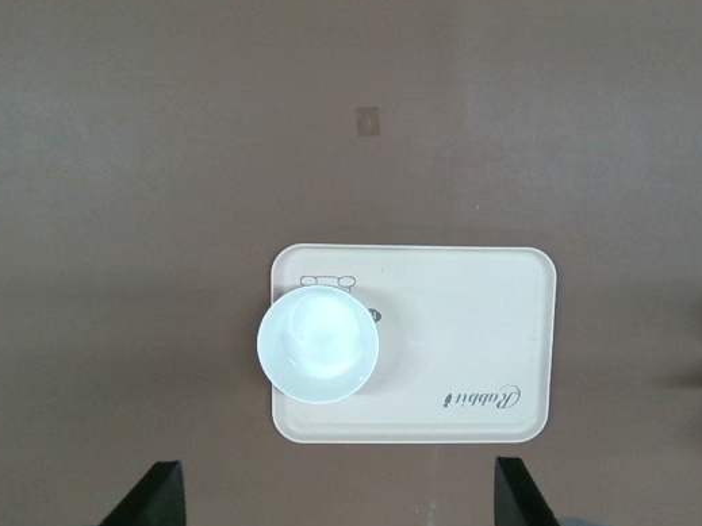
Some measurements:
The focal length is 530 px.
What's the 3D distance the point at (683,460) to the point at (498,314)? Answer in a sentence.
Answer: The distance is about 284 mm.
What distance is the point at (498,314) from the camera at? Tell me briefly.
Answer: Roughly 567 mm from the viewpoint.
Need depth of the point at (30,6) from the camera. Answer in a sentence.
Answer: I'd estimate 540 mm.
depth from camera for the point at (683,460)
Answer in a sentence.
Answer: I'd say 583 mm.
I need the depth offset of the point at (493,265) relative to the point at (522,518), please. Answer in a sentence.
Answer: The gap is 445 mm.
How far back from the lens is the point at (690,107)? Answer in a sentence.
Answer: That's 543 mm.
How far from the point at (30,6) is the point at (522,518)? Answer in a sentence.
Answer: The distance is about 639 mm.
Checking: how far is the point at (276,175) from my camera right now? Answer in a sentence.
Answer: It's roughly 555 mm from the lens.
